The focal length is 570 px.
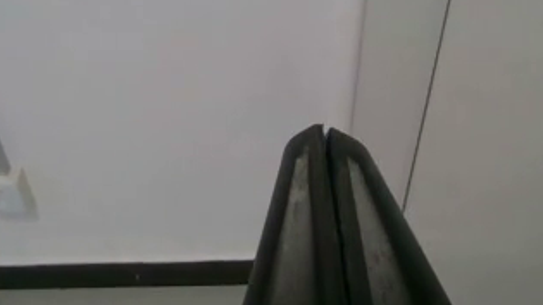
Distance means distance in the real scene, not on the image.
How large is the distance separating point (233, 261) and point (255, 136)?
280 millimetres

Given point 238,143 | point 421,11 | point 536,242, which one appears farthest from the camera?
point 238,143

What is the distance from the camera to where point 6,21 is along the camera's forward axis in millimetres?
687

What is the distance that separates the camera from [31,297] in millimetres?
1005

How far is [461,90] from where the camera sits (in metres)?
0.449

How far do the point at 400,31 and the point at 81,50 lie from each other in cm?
40.9

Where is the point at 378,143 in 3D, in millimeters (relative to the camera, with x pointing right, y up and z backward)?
(119, 9, -625)

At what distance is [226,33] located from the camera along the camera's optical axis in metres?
0.707

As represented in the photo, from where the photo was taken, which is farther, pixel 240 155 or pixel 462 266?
pixel 240 155

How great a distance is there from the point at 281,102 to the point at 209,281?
0.408 m

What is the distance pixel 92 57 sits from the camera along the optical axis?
28.47 inches

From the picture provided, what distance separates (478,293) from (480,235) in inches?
4.41

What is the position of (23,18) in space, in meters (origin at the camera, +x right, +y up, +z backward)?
(-0.298, 0.161, -0.684)

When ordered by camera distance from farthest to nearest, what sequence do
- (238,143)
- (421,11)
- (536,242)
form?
(238,143), (536,242), (421,11)

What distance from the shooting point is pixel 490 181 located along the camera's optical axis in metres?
0.521

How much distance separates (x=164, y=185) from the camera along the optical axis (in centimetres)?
87.1

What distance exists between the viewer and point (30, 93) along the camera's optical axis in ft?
2.475

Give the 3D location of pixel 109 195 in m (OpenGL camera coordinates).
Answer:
(-0.253, -0.068, -0.881)

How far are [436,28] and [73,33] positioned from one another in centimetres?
46.5

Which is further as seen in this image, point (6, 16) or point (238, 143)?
point (238, 143)

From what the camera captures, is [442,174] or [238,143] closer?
[442,174]

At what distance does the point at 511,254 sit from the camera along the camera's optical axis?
1.967 feet
